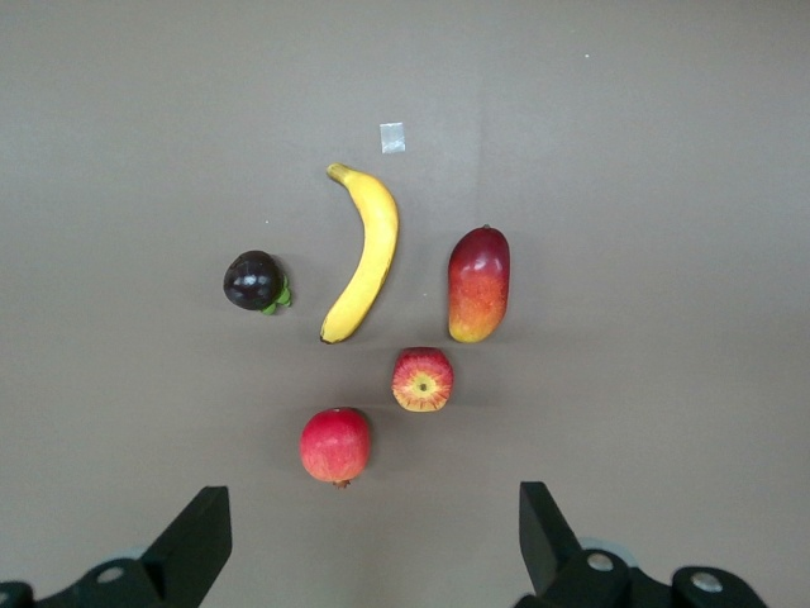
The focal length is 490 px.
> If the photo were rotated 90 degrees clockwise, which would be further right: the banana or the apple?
the banana
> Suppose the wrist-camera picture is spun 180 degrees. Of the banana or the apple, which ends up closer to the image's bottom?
the banana
